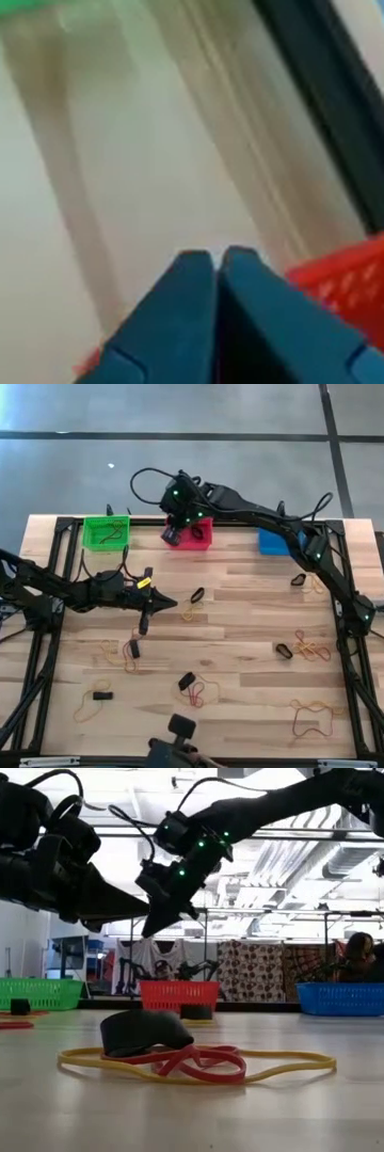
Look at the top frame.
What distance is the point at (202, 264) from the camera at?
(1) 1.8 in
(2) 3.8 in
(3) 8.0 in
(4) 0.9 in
(2) 3.8 in

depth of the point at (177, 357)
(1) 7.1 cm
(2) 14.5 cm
(1) 7.1 cm

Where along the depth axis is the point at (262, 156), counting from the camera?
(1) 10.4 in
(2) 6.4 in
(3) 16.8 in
(1) 10.4 in

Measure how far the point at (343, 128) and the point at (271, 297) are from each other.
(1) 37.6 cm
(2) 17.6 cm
(2) 17.6 cm

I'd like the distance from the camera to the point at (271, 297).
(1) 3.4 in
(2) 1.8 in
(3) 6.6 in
(1) 3.4 in

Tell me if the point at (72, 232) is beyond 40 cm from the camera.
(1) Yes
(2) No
(2) No

